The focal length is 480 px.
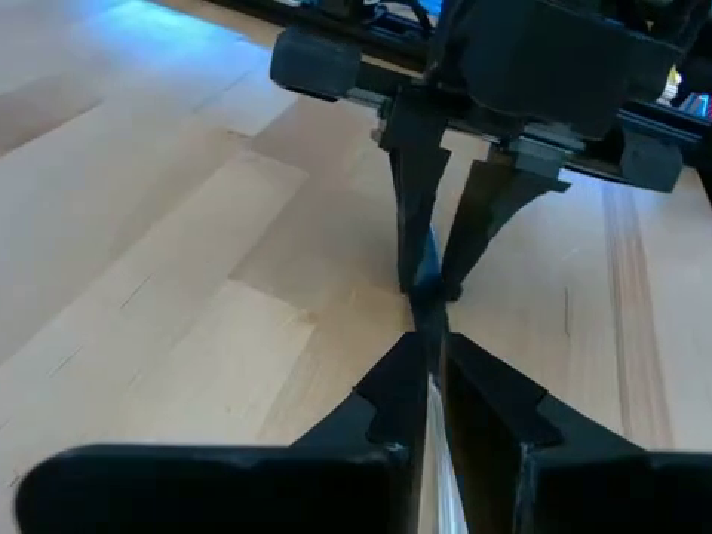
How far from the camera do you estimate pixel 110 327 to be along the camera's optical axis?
0.639ft

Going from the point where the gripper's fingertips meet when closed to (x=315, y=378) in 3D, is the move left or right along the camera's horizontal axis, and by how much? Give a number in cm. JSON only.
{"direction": "left", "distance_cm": 3.1}

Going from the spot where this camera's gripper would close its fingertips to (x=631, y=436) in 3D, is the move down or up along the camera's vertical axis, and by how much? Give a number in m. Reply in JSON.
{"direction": "down", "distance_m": 0.055}

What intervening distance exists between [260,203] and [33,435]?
0.488 feet

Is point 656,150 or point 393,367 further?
point 656,150

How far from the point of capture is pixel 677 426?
213mm

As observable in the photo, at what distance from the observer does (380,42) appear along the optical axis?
423 mm

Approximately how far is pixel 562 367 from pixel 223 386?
0.15 m

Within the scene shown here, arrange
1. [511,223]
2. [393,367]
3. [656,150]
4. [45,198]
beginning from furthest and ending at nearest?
[511,223], [45,198], [656,150], [393,367]

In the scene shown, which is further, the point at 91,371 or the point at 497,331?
the point at 497,331

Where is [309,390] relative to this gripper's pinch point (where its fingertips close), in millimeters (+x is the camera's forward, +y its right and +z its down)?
(82, -33, 29)

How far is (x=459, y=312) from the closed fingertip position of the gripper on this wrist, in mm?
134

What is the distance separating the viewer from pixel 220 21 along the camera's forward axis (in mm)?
433

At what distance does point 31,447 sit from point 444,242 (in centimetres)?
20.2

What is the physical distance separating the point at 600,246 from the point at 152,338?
263mm

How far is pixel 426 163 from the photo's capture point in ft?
0.68

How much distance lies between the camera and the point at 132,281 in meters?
0.21

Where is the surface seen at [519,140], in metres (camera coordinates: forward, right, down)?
(0.203, 0.070, -0.054)

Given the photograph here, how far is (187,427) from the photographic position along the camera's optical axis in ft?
0.56

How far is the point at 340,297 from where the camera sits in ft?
0.75

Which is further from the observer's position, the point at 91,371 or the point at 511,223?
the point at 511,223

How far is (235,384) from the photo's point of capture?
18.8 centimetres

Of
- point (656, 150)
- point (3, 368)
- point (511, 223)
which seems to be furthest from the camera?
point (511, 223)

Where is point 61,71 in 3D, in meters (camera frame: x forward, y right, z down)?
(0.322, -0.194, -0.129)

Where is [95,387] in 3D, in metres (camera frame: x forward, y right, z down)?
(0.176, -0.095, 0.044)

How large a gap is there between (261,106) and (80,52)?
0.13 m

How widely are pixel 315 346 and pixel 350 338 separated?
17 mm
